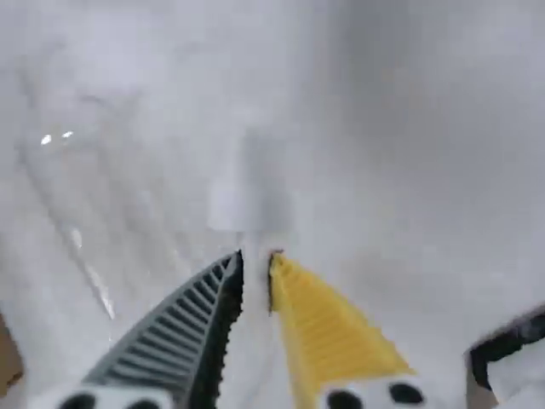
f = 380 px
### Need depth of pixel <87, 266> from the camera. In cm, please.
Pixel <87, 266> sits about 20.3 centimetres away.

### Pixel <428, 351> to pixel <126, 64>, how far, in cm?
Estimated: 18.3 centimetres.

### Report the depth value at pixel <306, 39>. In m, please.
0.149 metres.

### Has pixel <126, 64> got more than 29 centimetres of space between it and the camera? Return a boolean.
false

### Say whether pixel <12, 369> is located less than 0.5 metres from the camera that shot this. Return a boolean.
true

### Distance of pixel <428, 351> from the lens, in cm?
It's about 17.0 centimetres away.

